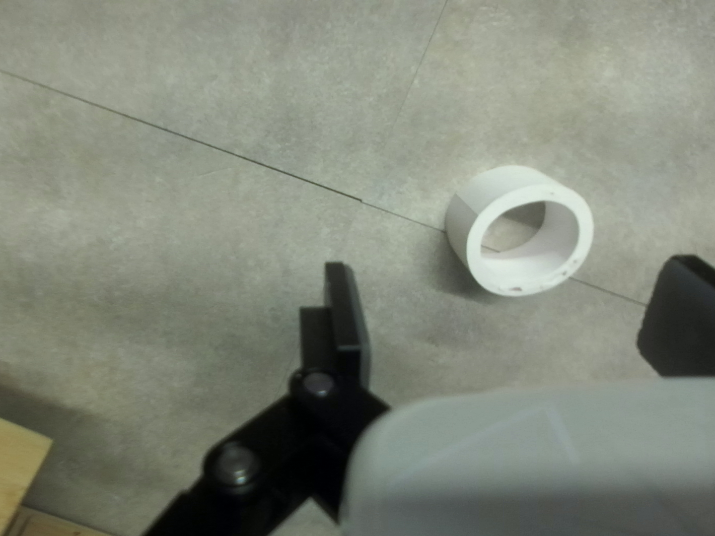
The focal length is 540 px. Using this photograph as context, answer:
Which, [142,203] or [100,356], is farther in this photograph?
[100,356]

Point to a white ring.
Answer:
(470,221)

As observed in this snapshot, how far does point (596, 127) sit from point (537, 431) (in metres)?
0.270

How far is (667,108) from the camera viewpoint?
30.6 centimetres

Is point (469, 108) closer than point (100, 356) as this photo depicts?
Yes

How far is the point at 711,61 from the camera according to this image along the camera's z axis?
0.978 feet

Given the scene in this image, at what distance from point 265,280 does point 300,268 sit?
0.022 m

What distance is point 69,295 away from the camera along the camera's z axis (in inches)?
12.20

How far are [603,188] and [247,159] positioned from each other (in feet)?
0.668

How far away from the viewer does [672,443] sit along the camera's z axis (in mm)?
76

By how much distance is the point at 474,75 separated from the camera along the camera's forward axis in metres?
0.286

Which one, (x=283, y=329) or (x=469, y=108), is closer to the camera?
(x=469, y=108)

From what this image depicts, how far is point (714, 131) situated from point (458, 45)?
154 millimetres

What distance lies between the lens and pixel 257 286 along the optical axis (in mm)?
322

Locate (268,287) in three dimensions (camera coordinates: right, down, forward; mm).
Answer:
(-55, 12, 323)

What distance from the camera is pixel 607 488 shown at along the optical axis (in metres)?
0.070

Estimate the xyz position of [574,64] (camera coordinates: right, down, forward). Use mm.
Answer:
(112, -106, 290)

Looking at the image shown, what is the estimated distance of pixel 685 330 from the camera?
145 millimetres
